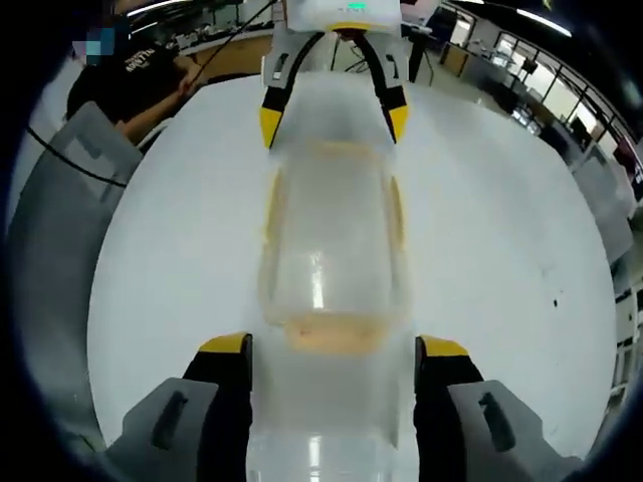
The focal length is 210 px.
the container at (332,241) camera range: 0.17 metres
closer to camera (the surface at (372,161) vs the surface at (339,272)): the surface at (339,272)
the surface at (178,311) camera depth: 0.14 metres
the surface at (413,227) depth: 0.18 metres
